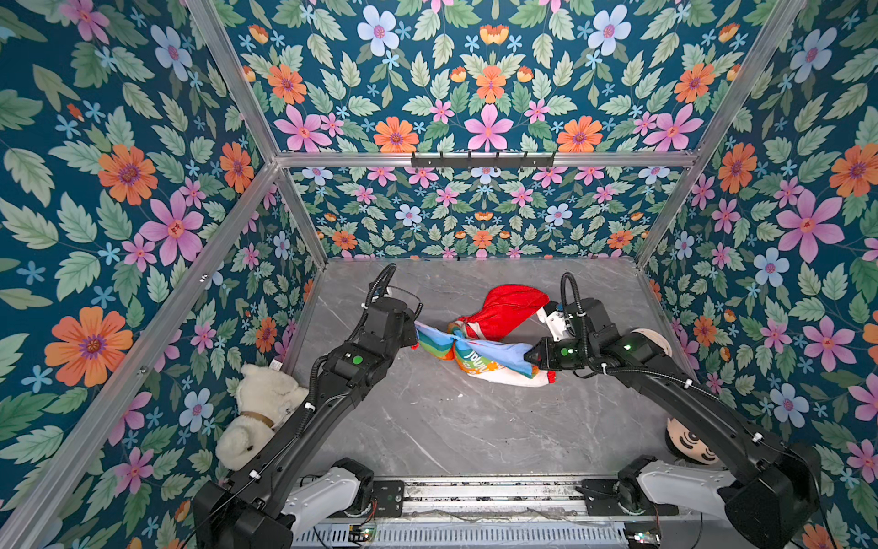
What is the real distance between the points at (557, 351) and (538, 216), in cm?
59.0
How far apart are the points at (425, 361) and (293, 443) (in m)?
0.557
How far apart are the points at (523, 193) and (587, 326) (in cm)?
59.0
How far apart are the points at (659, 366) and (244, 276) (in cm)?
95.6
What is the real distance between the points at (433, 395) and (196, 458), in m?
0.529
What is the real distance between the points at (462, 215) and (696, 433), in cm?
85.3
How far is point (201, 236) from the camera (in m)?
0.722
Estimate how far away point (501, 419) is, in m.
0.874
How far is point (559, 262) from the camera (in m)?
1.228
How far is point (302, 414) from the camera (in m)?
0.460
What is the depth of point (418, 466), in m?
0.805
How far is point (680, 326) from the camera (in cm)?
106.6
